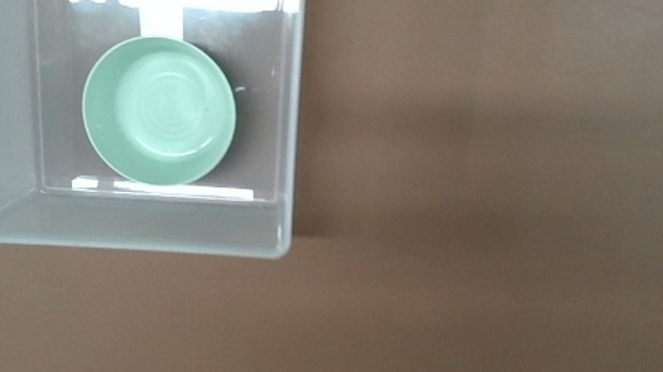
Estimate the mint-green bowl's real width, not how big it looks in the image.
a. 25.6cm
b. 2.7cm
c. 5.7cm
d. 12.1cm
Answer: d. 12.1cm
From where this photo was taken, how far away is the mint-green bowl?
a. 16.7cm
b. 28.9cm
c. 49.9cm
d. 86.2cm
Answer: c. 49.9cm
